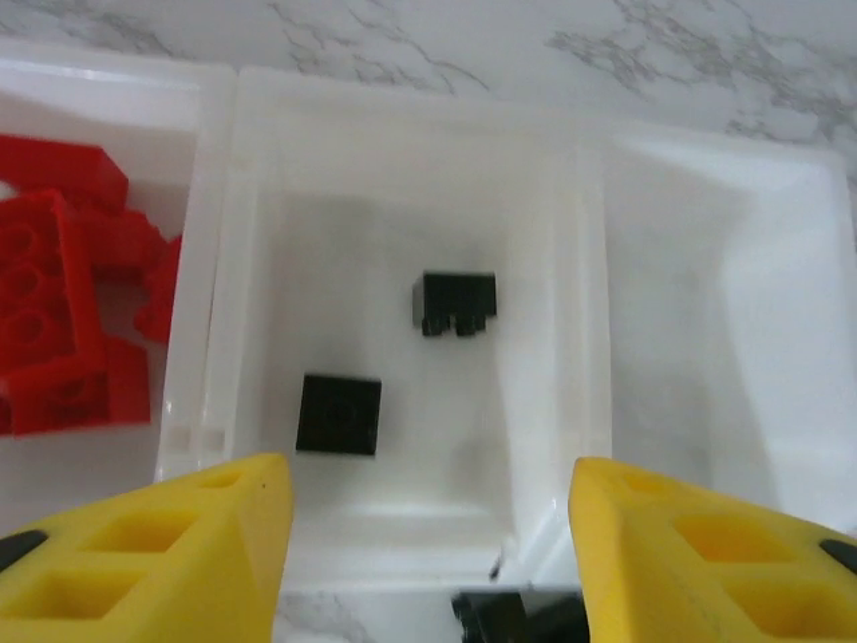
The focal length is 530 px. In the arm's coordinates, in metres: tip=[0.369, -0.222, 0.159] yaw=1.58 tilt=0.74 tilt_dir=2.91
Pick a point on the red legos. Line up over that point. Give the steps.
Red legos: pixel (55, 308)
Spot straight below the gripper: (368, 451)
Offset right in the picture: about -0.107 m
Offset up in the picture: about 0.046 m
Picture right, in the arm's axes = (cos(yaw), sin(yaw)) = (cos(1.58), sin(1.58)) = (-0.009, 1.000)
Picture up, in the arm's axes = (-sin(yaw), cos(yaw)) = (-1.000, -0.009)
Move = offset right * picture right + offset up * picture up = -0.107 * (-0.009, 1.000) + 0.046 * (-1.000, -0.009) = (-0.045, -0.107) m
Goal = tip + move = (0.369, -0.222) + (-0.045, -0.107) = (0.324, -0.329) m
Distance to move = sqrt((-0.045)^2 + (-0.107)^2) = 0.116 m
Lined up already (within 0.02 m)? 0.116 >= 0.02, so no
